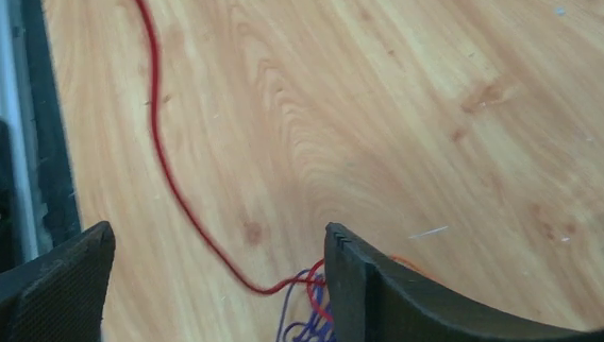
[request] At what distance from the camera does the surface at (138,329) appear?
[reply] Depth: 0.277 m.
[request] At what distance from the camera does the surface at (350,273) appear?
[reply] Depth: 0.118 m.
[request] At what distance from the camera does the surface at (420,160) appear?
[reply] Depth: 0.297 m.
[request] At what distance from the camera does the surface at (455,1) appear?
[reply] Depth: 0.341 m.
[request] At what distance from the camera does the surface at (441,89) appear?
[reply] Depth: 0.315 m.
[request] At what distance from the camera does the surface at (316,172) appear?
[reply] Depth: 0.304 m.
